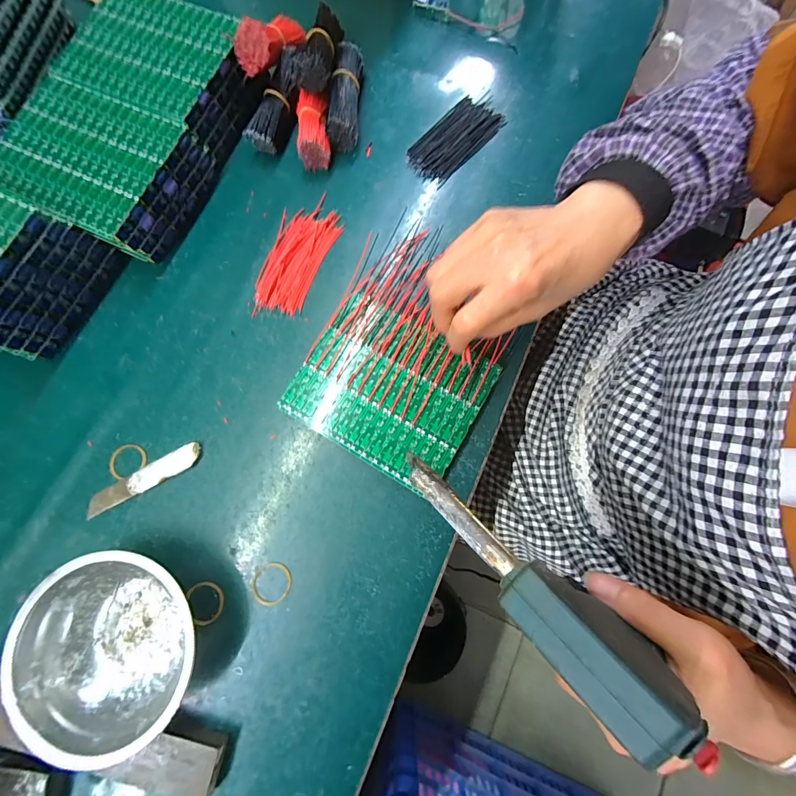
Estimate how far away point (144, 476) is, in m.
0.299
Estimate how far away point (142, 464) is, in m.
0.305
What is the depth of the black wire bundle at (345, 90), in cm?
36.2
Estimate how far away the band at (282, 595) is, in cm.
28.3
